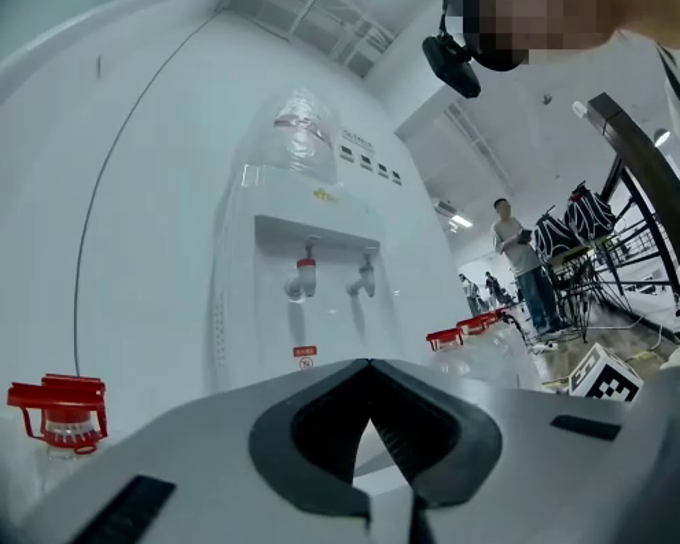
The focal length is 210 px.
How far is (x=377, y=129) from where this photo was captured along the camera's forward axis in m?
1.47

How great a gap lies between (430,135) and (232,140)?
141.09 inches

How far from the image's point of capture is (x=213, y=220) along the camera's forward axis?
1.744 ft

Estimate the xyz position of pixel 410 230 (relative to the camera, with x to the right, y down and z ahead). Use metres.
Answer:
(0.400, -0.241, 1.127)

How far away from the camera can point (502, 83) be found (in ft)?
6.29

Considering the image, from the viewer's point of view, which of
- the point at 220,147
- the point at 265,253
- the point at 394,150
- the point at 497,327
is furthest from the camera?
the point at 394,150

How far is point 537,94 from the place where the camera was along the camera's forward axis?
1849mm

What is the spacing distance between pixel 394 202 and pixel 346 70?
6.886ft

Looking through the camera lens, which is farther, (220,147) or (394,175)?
(394,175)

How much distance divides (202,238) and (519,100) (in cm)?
487.2

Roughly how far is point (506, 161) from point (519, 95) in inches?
71.47

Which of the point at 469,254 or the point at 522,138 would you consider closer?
the point at 522,138

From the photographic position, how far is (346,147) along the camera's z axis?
106.9 centimetres

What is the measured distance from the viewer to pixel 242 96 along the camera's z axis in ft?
2.45

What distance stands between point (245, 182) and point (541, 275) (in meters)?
3.10

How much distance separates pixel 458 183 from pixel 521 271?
301.2 cm

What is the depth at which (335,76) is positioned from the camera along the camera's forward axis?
1516 millimetres

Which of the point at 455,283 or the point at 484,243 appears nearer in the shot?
the point at 455,283

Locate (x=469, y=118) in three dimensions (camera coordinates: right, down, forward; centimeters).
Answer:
(222.1, -275.1, 266.3)

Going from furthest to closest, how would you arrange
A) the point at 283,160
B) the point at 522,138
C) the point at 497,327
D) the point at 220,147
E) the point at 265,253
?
the point at 522,138, the point at 497,327, the point at 220,147, the point at 283,160, the point at 265,253

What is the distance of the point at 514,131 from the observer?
2.75 metres

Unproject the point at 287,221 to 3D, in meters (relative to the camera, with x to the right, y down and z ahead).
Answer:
(-0.081, -0.076, 0.314)

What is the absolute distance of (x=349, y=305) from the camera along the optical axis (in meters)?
0.36
